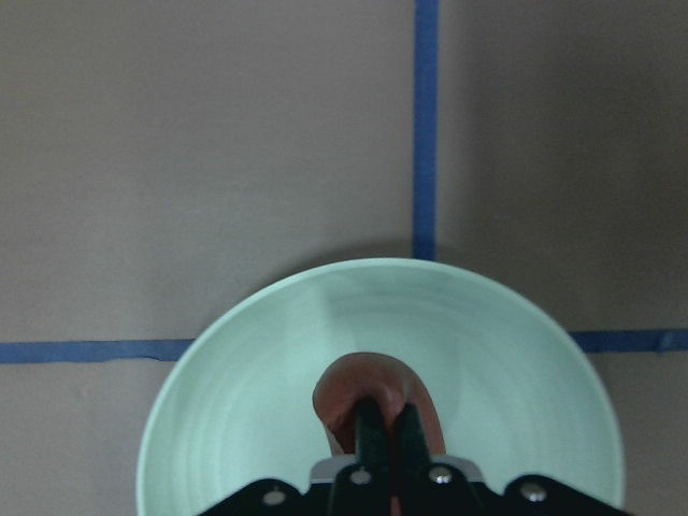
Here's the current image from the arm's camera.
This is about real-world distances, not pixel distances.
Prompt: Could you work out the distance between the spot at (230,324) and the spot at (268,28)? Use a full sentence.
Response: A string stretched from the spot at (230,324) to the spot at (268,28) would measure 4.9 in.

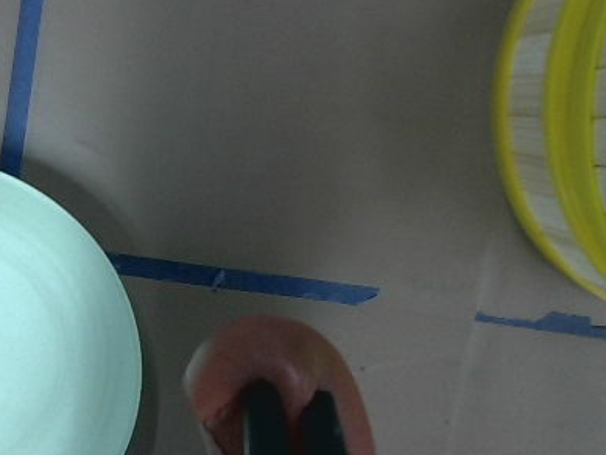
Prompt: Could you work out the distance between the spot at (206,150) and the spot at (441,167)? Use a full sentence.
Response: A string stretched from the spot at (206,150) to the spot at (441,167) would measure 4.6 in.

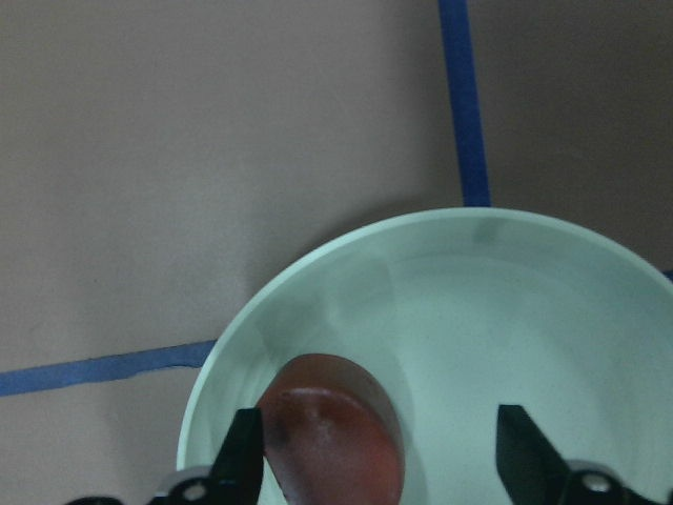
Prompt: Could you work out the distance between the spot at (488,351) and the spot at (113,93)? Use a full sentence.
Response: A string stretched from the spot at (488,351) to the spot at (113,93) would measure 6.7 in.

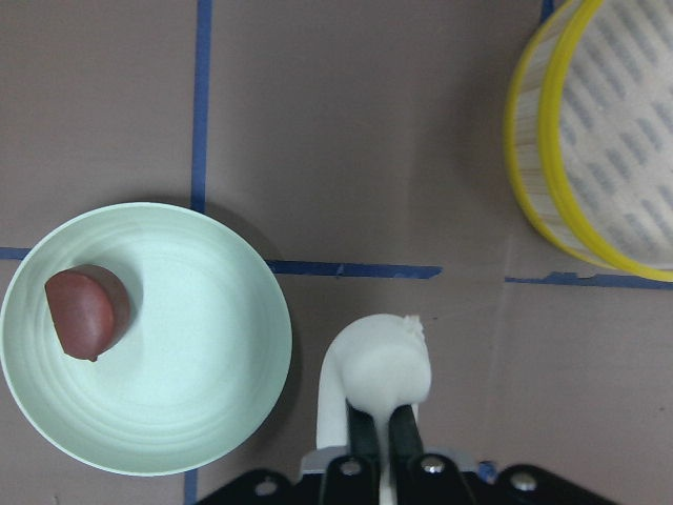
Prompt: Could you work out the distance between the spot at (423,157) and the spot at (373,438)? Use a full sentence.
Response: A string stretched from the spot at (423,157) to the spot at (373,438) would measure 10.6 in.

